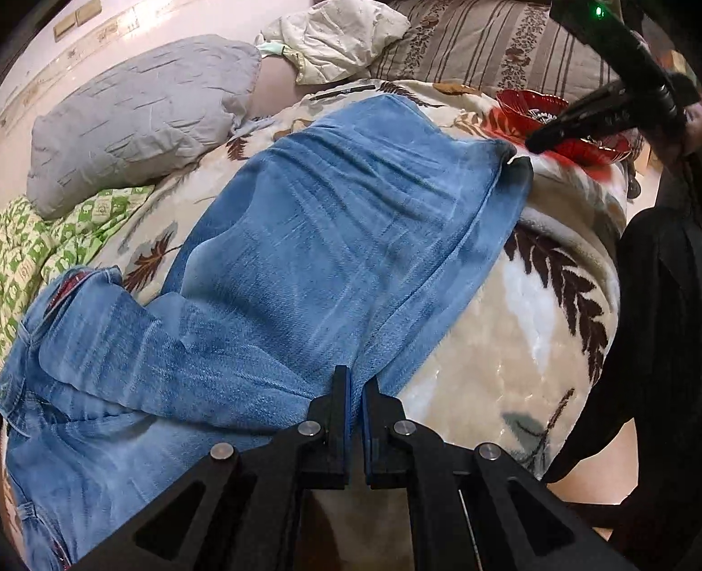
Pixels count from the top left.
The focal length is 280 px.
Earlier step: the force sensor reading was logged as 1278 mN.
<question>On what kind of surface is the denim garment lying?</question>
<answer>A patterned blanket with leaf designs</answer>
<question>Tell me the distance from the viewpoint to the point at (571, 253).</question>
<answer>16.2 centimeters.</answer>
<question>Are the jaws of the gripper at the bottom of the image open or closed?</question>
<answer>The gripper's jaws are nearly closed, with only a narrow gap between them.</answer>
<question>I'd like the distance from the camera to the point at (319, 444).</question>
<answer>7.2 centimeters.</answer>
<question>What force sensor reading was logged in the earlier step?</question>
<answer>The force sensor reading logged in the earlier step was 1278 mN.</answer>
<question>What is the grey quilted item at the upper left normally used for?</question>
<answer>Resting the head</answer>
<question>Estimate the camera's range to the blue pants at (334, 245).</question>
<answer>16.0 centimeters.</answer>
